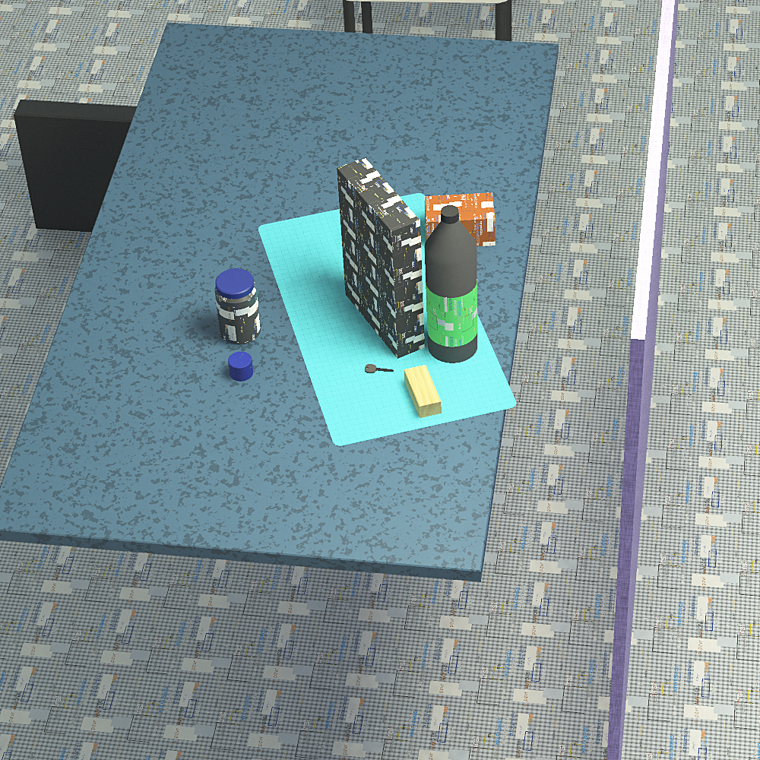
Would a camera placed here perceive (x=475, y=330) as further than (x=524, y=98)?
No

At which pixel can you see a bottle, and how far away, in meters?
(451, 289), 3.701 meters

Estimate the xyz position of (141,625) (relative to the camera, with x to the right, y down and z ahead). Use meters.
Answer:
(-0.502, 0.517, 4.625)

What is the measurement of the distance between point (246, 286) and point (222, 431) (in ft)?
0.85

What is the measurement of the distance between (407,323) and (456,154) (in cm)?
56.2

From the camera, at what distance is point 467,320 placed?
3763mm

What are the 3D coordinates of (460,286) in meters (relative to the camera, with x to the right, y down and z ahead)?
(0.135, -0.157, 3.700)

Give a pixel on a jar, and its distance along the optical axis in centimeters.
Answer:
(237, 306), 380.7 centimeters

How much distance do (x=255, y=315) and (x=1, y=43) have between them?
255.2cm

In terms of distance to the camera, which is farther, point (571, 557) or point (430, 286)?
point (571, 557)

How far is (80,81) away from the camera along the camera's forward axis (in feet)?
19.60

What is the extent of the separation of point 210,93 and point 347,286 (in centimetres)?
67.9

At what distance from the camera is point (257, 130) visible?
430.8 cm

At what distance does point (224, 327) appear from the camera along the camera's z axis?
12.642 feet

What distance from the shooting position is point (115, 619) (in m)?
4.64

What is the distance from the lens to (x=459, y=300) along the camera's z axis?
372.1 cm

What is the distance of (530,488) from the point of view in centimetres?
485.6

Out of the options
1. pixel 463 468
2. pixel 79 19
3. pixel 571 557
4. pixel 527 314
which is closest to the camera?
pixel 463 468

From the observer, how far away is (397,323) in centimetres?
377.8
